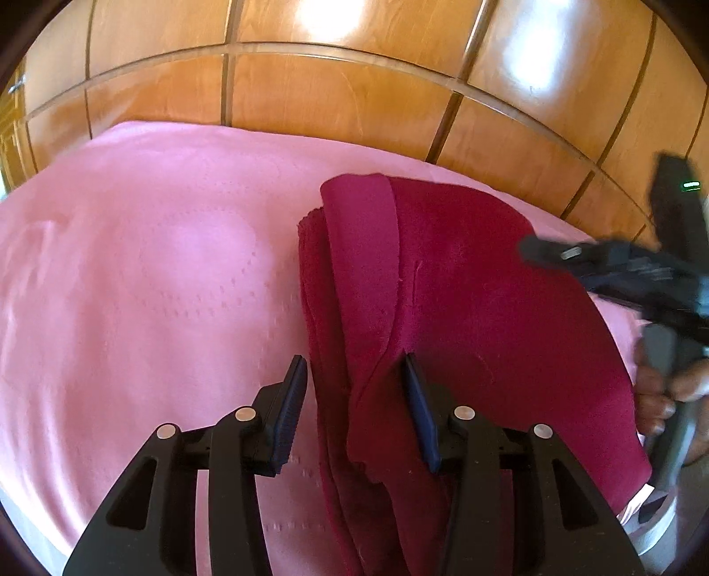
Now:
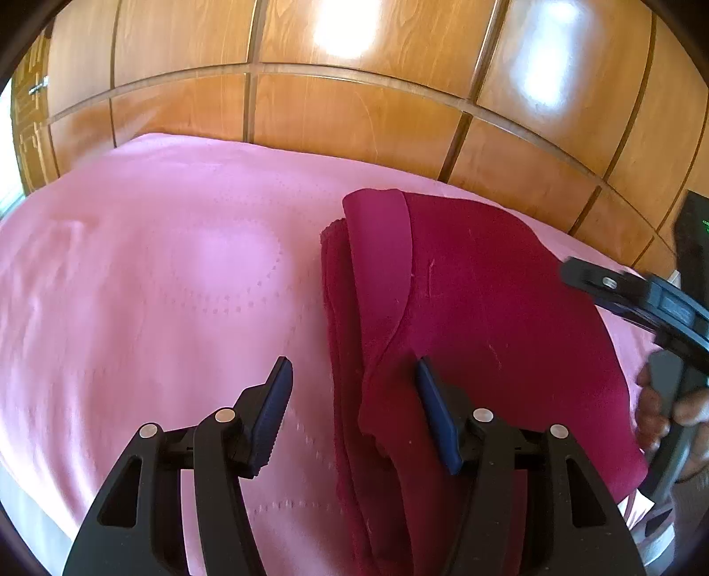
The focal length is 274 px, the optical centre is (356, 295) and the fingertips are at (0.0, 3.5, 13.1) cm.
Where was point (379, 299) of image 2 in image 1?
[363, 295]
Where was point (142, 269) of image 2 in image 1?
[113, 269]
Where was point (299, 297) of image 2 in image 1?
[276, 295]
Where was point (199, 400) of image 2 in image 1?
[174, 412]
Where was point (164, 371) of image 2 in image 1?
[136, 382]
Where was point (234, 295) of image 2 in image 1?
[207, 295]
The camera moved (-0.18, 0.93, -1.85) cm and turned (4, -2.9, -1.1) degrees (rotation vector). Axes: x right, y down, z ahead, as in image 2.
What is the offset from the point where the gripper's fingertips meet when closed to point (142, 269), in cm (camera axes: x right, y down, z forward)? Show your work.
Same point in image 1: (113, 269)
Lens distortion: too large to triangulate
Depth by eye: about 18.2 cm
Right of the camera: about -18.4 cm
Down from the camera: about -2.2 cm
From the fingertips = (right, down, depth) - fingertips = (-18.4, -2.2, 18.2) - (0.0, 3.5, 13.1) = (-18.4, -5.7, 5.1) cm
Would closing now pinch that exact spot? no
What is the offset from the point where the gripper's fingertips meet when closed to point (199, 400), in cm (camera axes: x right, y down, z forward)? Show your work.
Same point in image 1: (174, 412)
Lens distortion: too large to triangulate
Depth by eye: about 13.2 cm
Right of the camera: about -9.2 cm
Down from the camera: about 6.2 cm
From the fingertips = (right, down, depth) - fingertips = (-9.2, 6.2, 13.2) - (0.0, 3.5, 13.1) = (-9.2, 2.7, 0.1) cm
Would closing now pinch that exact spot? no
